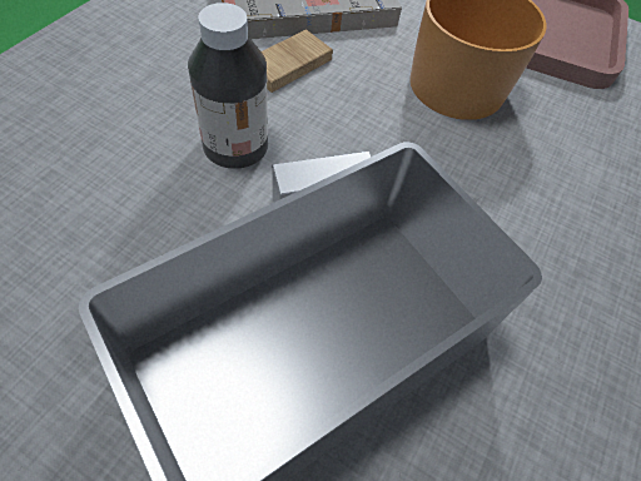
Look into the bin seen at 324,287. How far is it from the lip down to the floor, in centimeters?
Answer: roughly 7.6 cm
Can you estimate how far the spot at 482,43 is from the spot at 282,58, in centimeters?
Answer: roughly 19.3 cm
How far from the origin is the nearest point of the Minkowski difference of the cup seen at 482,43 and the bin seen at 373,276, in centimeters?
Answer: roughly 12.6 cm
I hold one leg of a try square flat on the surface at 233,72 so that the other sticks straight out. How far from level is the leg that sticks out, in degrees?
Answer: roughly 32°
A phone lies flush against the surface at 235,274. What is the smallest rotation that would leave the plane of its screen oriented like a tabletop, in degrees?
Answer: roughly 90°
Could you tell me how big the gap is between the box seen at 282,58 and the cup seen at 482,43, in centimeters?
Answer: roughly 7.5 cm
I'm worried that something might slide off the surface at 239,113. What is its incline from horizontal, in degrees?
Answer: roughly 90°
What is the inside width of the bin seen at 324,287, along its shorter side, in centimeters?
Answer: roughly 10.8 cm
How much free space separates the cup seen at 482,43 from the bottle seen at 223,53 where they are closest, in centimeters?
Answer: roughly 14.3 cm
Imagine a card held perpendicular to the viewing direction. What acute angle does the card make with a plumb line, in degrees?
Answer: roughly 57°
